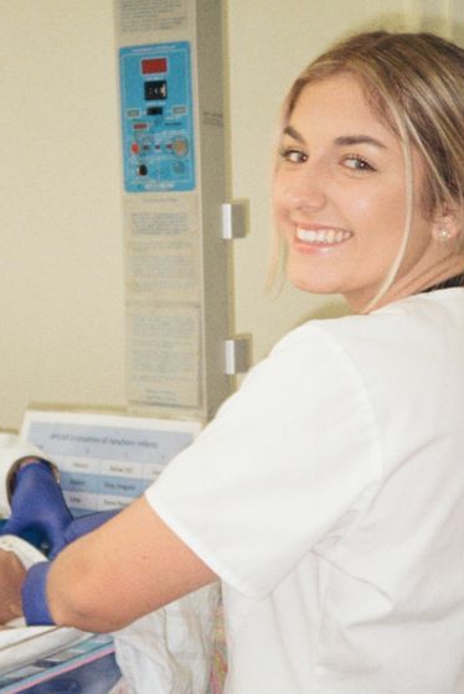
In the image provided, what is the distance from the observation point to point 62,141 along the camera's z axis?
2.85 metres

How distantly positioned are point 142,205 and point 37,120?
4.14 ft

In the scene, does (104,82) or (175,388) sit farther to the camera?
(104,82)

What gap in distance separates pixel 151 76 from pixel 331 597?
87 cm

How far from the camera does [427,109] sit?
1135mm

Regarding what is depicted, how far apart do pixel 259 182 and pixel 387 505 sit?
6.12 feet

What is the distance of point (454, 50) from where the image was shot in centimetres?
119

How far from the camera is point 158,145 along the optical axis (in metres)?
1.66

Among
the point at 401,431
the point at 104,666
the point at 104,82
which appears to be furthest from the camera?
the point at 104,82

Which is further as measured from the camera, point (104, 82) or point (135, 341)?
point (104, 82)

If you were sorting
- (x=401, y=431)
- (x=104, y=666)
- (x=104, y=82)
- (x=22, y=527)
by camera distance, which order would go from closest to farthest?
(x=401, y=431), (x=104, y=666), (x=22, y=527), (x=104, y=82)

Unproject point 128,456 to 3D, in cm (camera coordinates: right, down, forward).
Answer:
(-14, 15, 169)

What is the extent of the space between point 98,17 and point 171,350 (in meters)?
1.37

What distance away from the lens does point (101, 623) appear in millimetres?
1096

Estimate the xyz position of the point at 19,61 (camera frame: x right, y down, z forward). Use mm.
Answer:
(-497, -669, 2856)

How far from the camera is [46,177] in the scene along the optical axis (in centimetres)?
288

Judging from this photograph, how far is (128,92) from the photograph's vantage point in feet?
5.51

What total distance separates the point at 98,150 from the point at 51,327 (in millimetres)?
444

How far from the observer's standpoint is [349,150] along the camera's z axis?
3.83ft

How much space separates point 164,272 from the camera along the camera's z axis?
5.55ft

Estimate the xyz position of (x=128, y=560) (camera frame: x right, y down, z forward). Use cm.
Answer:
(-9, 18, 104)

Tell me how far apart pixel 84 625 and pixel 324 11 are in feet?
6.38

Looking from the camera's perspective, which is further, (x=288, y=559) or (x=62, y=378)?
(x=62, y=378)
